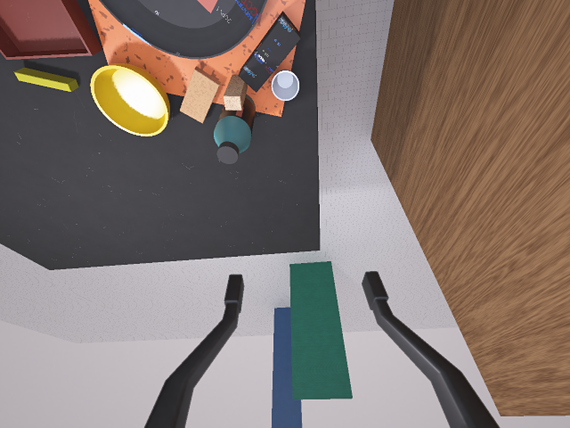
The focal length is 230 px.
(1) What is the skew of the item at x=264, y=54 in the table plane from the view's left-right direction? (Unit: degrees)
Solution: 46
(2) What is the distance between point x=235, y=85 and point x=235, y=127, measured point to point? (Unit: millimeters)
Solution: 77
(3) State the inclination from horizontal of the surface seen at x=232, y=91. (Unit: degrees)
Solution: 90
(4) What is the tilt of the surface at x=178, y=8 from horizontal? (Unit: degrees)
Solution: 0
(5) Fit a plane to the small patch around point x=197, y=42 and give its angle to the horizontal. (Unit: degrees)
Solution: 30
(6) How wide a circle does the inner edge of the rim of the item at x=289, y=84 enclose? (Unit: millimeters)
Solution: 42
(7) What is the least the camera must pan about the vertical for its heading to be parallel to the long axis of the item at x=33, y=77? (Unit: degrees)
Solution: 76
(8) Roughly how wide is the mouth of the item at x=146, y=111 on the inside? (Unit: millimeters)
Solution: 108
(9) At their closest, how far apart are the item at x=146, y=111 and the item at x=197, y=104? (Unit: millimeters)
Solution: 16
